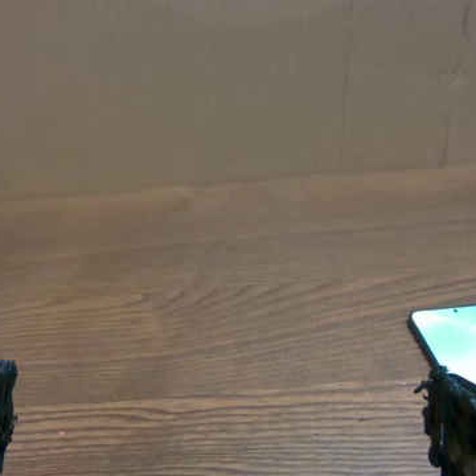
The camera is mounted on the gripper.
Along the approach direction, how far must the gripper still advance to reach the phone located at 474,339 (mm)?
Roughly 176 millimeters.
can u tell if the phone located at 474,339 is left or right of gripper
Easy: right.
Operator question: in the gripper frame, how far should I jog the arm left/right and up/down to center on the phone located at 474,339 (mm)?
The gripper should go 180 millimeters right and 129 millimeters down.
